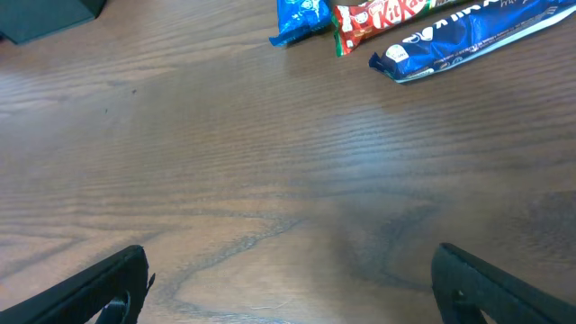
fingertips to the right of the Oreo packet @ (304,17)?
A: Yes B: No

B

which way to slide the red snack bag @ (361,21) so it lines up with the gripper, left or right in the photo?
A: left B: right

A

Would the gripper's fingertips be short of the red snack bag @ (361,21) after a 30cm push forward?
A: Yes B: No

B

